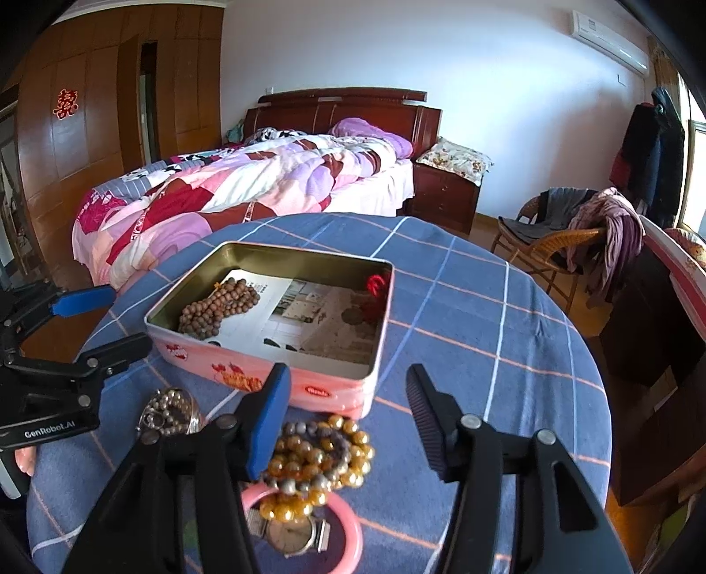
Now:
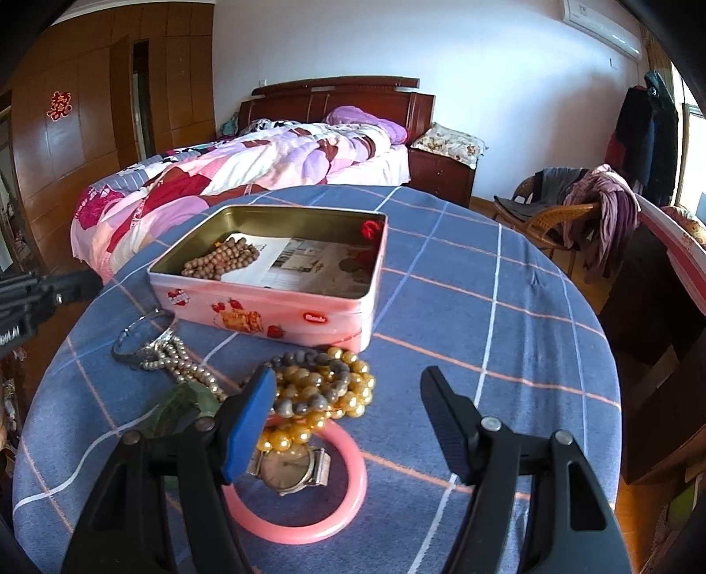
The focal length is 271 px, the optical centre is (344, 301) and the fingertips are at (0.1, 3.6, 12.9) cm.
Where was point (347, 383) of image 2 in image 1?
[348, 462]
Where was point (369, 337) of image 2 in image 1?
[370, 405]
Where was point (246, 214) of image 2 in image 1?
[247, 250]
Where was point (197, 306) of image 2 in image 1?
[197, 363]
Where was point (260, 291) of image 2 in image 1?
[262, 359]
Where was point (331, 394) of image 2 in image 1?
[332, 474]
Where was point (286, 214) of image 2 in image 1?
[287, 253]
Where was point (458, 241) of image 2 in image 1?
[464, 286]
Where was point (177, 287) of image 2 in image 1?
[175, 343]
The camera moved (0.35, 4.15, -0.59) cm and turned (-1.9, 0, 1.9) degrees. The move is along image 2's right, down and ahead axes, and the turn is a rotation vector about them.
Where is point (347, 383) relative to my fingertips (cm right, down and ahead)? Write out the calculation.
Match in image 1: (348, 462)
Lens distortion: too large to triangulate
Depth: about 14.4 cm
Right of the camera = (x - centre x) * depth / focal length = (347 - 344) * 14.4 / 271 = 0.2 cm
Down from the camera = (y - centre y) * depth / focal length = (383 - 301) * 14.4 / 271 = 4.4 cm
From the fingertips = (right, down, depth) - fingertips = (0.2, 4.4, 14.4) - (0.1, 3.6, 12.9) = (0.1, 0.8, 1.5) cm
Is that point where the fingertips would close? maybe
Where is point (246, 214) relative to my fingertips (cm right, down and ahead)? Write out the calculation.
Match in image 1: (247, 250)
Lens distortion: too large to triangulate
Depth: about 30.2 cm
Right of the camera: about -11.8 cm
Down from the camera: about -10.5 cm
From the fingertips = (right, down, depth) - fingertips = (-11.8, -10.5, 30.2) - (0.1, 3.6, 12.9) = (-11.9, -14.1, 17.3) cm
Is that point where the fingertips would close? no
